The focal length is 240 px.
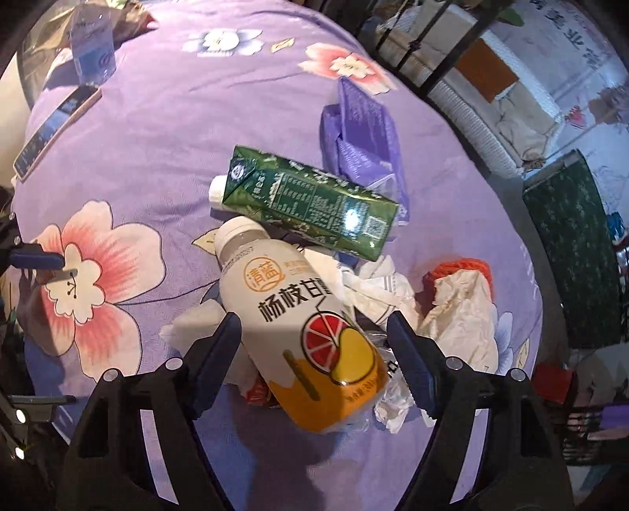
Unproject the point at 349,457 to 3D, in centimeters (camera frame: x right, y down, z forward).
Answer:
(3.2, 19.3, 16.9)

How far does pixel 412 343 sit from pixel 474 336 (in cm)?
15.7

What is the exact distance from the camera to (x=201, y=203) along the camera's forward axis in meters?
0.200

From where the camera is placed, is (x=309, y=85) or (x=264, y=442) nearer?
(x=264, y=442)

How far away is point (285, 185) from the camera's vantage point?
0.505ft

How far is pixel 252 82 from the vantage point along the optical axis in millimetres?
258

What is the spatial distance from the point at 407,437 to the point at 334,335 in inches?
7.74

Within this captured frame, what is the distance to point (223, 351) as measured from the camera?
0.285 feet

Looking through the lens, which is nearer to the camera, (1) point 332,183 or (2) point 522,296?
(1) point 332,183

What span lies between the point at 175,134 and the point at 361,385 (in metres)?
0.276

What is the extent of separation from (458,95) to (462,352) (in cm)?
123.1

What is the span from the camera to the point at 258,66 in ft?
0.888

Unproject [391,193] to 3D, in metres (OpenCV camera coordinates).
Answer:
(0.073, -0.060, 0.223)

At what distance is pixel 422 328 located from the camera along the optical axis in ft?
0.587

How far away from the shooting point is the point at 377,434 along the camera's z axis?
186 mm

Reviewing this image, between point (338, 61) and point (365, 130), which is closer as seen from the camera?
point (365, 130)

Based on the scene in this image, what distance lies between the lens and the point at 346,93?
221 millimetres

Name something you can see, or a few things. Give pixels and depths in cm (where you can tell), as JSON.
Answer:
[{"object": "green carton", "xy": [310, 200]}, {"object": "phone", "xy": [54, 130]}, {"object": "white drink bottle", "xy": [298, 314], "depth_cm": 11.7}, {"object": "purple flowered cloth", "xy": [157, 157], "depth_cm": 19.0}, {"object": "clear water bottle", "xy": [92, 51]}, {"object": "purple plastic bag", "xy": [362, 130], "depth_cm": 24.0}]
